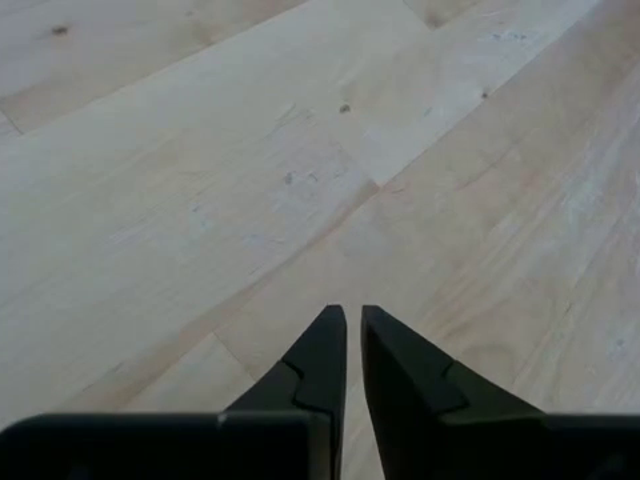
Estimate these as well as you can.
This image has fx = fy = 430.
1. Which sits further from the lens, pixel <604, 50> or pixel <147, 330>?
pixel <604, 50>
2. Depth-wise, how much farther is pixel <291, 88> than pixel <47, 123> in mm?
38 mm
3. How much more depth does pixel <438, 96> have than pixel <464, 286> in mm?
33 mm
4. How far does pixel <167, 52> lie from the point of view of this shot in mm?
170 mm
5. need distance pixel <464, 286> to pixel <47, 123>
Answer in mm.
166 mm
